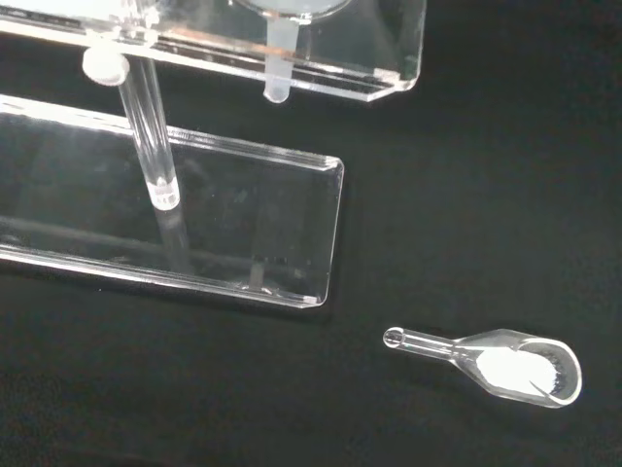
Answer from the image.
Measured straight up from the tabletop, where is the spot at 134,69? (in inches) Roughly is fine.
Relative to the tabletop, the height of the spot at 134,69 is 5 inches.

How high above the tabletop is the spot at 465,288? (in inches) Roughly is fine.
Measured up from the tabletop, the spot at 465,288 is at 0 inches.

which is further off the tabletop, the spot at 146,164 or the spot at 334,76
Of the spot at 146,164 and the spot at 334,76, the spot at 334,76 is higher.

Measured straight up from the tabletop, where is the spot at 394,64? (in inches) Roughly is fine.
The spot at 394,64 is 7 inches above the tabletop.

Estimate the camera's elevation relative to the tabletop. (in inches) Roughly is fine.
The lens's height over the tabletop is 13 inches.

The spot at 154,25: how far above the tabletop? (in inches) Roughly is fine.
Measured up from the tabletop, the spot at 154,25 is at 7 inches.

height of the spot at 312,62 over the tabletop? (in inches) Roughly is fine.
The spot at 312,62 is 7 inches above the tabletop.

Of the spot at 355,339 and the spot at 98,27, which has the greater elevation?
The one that's higher is the spot at 98,27.

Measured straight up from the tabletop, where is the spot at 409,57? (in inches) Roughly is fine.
Measured up from the tabletop, the spot at 409,57 is at 7 inches.

